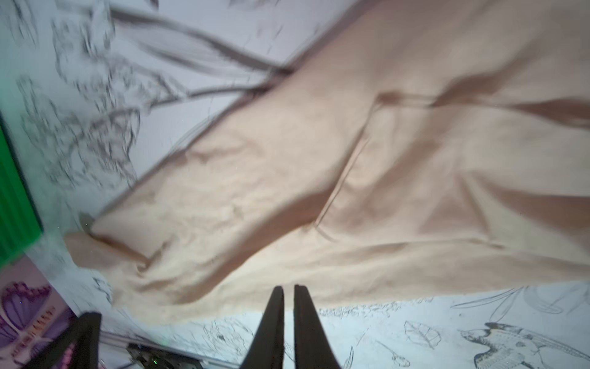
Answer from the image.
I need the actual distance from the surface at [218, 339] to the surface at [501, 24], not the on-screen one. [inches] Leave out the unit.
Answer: 19.6
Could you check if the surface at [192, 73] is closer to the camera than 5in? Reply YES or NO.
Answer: NO
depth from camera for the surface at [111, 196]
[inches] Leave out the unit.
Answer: 11.0
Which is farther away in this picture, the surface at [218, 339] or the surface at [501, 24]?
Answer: surface at [218, 339]
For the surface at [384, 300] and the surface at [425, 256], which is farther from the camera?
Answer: surface at [384, 300]
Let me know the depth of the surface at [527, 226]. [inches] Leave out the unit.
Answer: 6.3
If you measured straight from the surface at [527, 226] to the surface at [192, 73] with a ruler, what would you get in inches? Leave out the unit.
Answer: 11.6
